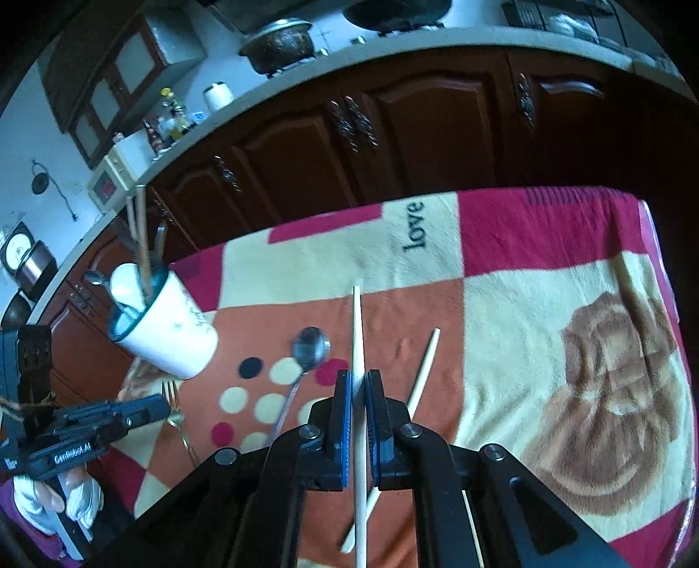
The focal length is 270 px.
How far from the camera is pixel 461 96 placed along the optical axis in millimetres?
418

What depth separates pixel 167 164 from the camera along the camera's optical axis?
65.8 cm

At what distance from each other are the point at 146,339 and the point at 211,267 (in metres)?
0.192

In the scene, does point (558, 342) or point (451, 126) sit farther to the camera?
point (451, 126)

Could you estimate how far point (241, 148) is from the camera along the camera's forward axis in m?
0.621

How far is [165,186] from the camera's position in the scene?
74.9cm

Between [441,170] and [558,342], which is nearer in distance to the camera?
[558,342]

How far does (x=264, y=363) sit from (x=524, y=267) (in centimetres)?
28.5

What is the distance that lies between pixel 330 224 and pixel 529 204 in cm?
22.9

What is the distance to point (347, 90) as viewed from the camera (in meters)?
0.463

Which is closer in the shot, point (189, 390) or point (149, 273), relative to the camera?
point (149, 273)

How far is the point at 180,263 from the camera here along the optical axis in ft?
1.470

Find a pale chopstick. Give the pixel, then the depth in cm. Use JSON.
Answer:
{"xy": [357, 332], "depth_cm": 15.7}

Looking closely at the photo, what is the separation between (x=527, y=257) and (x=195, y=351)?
1.272ft

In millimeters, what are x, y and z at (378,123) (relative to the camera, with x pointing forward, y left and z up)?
(521, -64, 440)

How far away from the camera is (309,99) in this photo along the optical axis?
0.492 metres

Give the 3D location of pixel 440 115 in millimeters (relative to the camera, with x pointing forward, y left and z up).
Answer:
(469, -201, 443)

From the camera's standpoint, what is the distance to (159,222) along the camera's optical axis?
2.926 feet
